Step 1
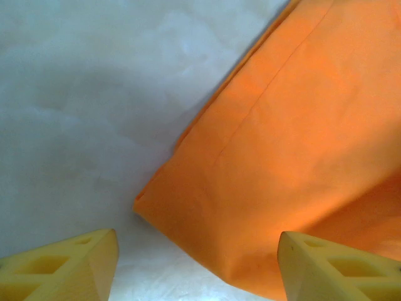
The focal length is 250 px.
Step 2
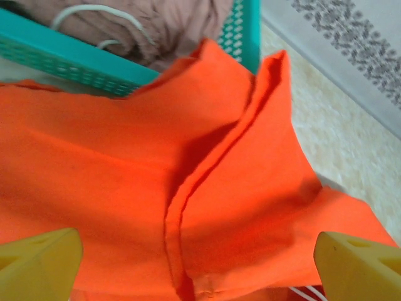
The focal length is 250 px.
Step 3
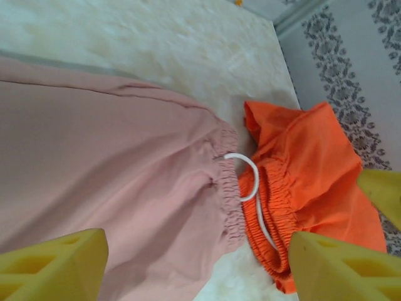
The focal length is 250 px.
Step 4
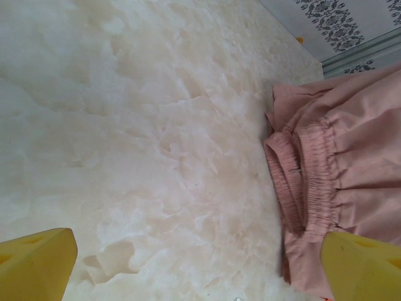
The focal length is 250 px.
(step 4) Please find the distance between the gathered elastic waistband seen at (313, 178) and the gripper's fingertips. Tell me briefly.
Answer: Something like 27cm.
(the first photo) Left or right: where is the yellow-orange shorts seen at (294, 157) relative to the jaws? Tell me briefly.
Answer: Right, I think.
